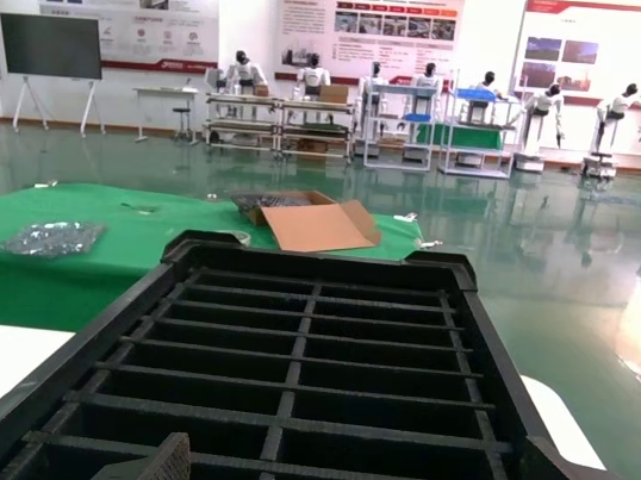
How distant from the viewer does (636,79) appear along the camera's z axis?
6.146 m

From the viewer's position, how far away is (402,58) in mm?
6711

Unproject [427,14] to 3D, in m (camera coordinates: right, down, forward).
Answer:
(1.491, -3.148, 6.512)

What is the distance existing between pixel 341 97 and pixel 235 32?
1986 millimetres

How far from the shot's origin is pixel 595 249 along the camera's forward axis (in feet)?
13.529

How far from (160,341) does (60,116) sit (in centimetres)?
781.9

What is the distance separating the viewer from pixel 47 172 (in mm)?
4699

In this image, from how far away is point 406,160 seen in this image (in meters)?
6.521

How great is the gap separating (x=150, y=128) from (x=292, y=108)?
232.9 centimetres

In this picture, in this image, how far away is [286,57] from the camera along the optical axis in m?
6.860

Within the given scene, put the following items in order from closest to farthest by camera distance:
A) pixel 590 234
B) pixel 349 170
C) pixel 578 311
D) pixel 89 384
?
pixel 89 384 < pixel 578 311 < pixel 590 234 < pixel 349 170

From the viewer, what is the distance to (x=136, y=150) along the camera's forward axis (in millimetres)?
6087

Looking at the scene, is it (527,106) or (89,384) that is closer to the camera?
(89,384)

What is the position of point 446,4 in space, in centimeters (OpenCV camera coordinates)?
(173.9, -326.5, 643.8)

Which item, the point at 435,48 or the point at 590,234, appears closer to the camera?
the point at 590,234

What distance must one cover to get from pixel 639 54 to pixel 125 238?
23.783ft

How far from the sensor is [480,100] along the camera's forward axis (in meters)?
5.950

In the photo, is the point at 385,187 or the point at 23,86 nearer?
the point at 385,187

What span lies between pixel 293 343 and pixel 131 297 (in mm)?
151

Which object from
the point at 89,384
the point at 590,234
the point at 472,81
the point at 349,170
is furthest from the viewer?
the point at 472,81

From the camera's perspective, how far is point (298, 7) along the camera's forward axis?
667.1cm

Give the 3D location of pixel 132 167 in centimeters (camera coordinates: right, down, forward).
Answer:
(-207.3, -80.3, 518.9)

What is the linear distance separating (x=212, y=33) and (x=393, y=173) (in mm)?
3349
